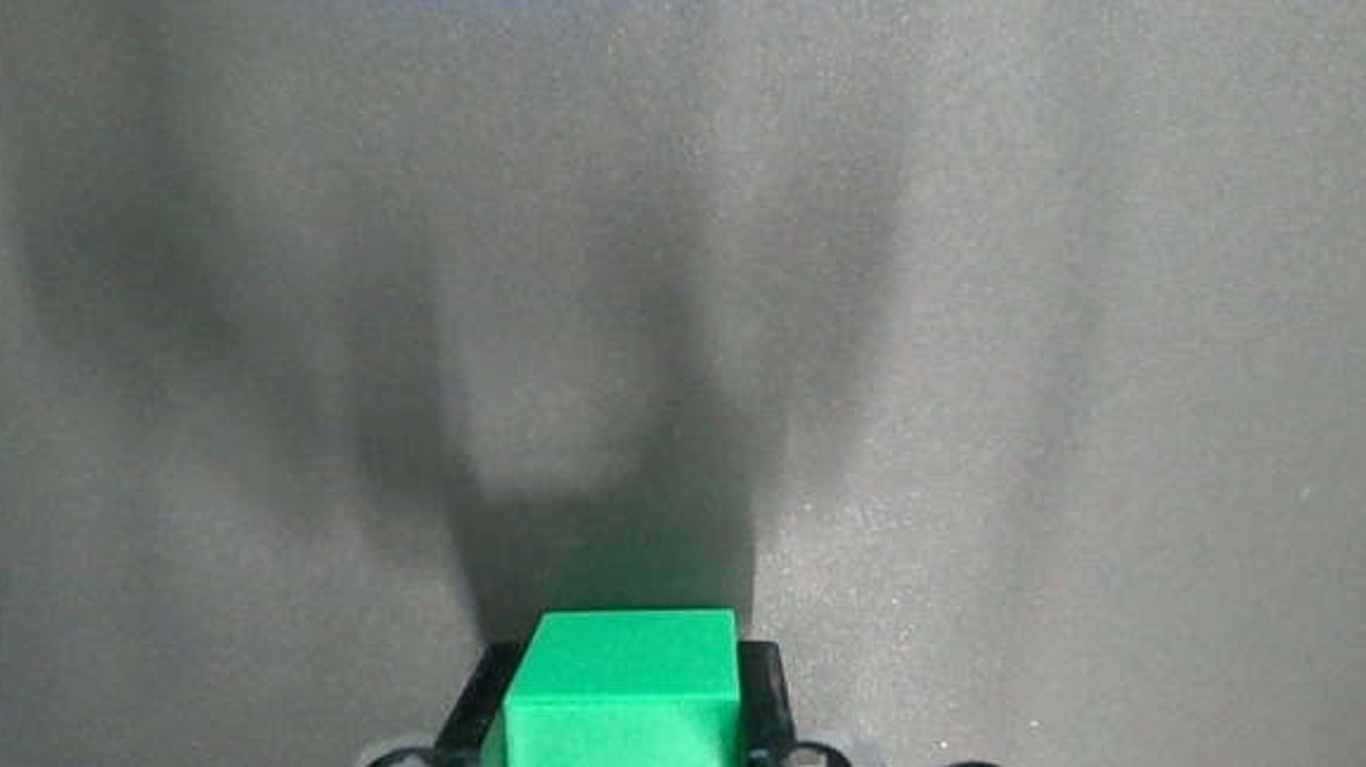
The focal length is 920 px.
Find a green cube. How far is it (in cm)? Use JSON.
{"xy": [623, 699], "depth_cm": 12.8}
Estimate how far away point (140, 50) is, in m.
0.139
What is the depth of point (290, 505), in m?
0.163
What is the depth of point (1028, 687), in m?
0.181
